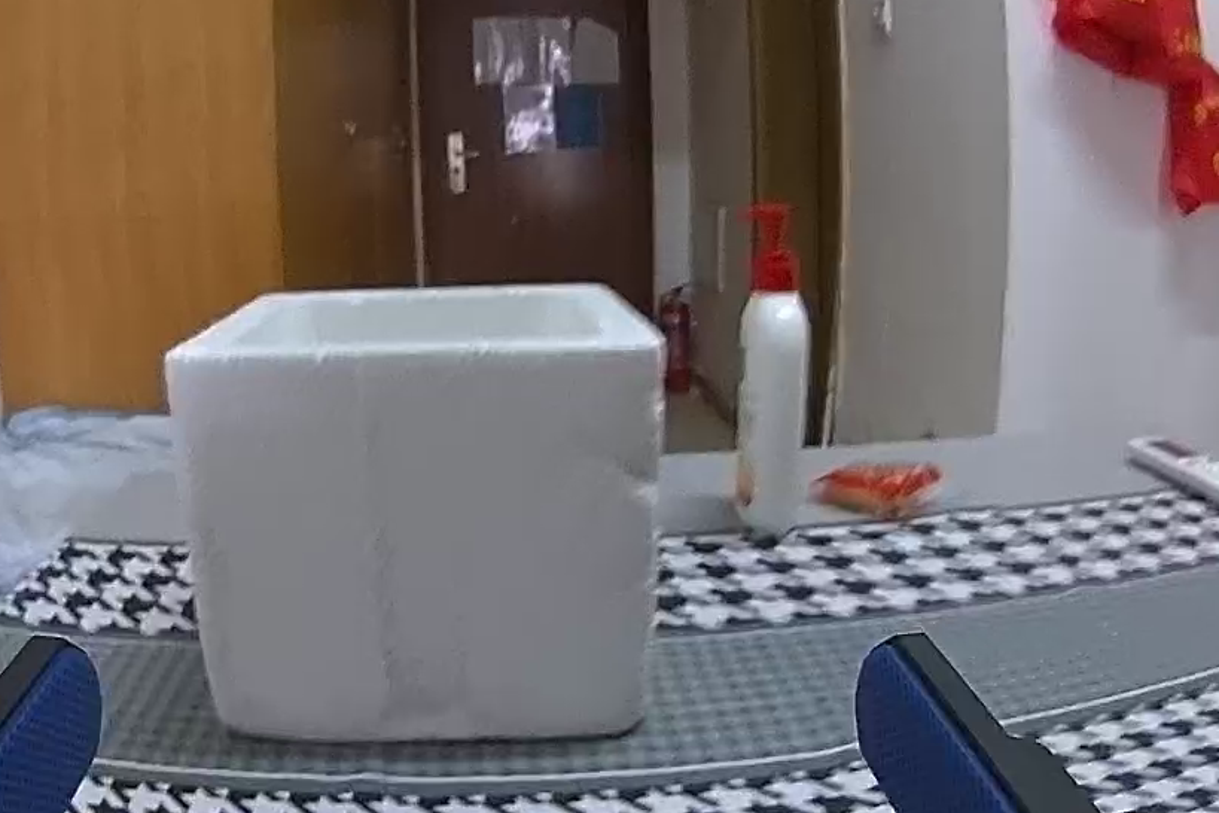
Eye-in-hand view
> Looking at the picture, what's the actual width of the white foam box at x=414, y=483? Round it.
~17cm
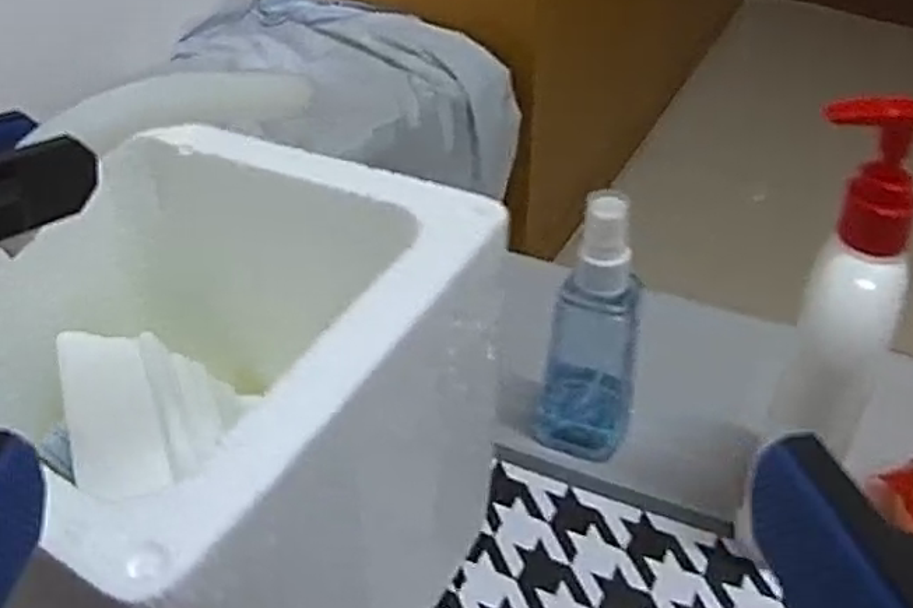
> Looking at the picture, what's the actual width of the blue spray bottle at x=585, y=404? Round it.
~4cm
